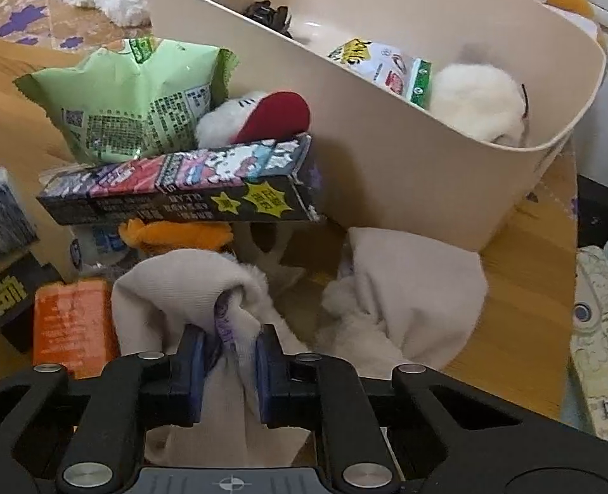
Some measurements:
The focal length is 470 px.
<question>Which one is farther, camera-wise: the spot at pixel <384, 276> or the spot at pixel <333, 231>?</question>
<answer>the spot at pixel <333, 231></answer>
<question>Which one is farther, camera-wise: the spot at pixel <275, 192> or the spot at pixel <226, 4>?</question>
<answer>the spot at pixel <226, 4></answer>
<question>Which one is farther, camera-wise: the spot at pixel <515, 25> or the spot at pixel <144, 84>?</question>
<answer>the spot at pixel <515, 25></answer>
